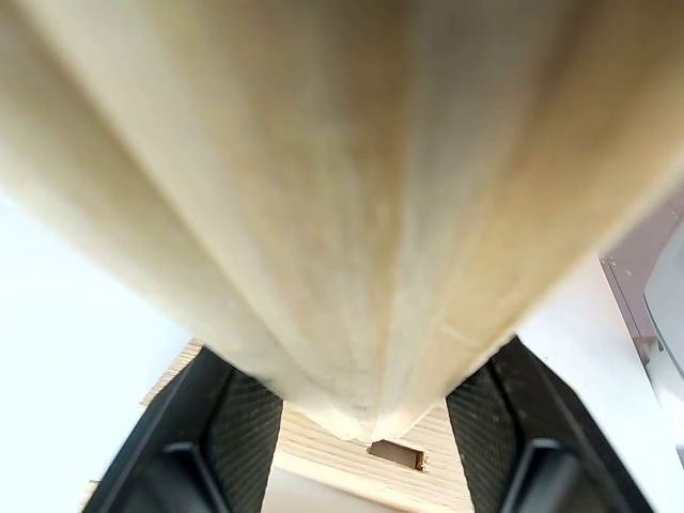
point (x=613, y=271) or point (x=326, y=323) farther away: Point (x=613, y=271)
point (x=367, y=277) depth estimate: 5cm
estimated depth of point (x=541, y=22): 4cm
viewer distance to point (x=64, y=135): 7cm
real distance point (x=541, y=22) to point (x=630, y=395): 32cm
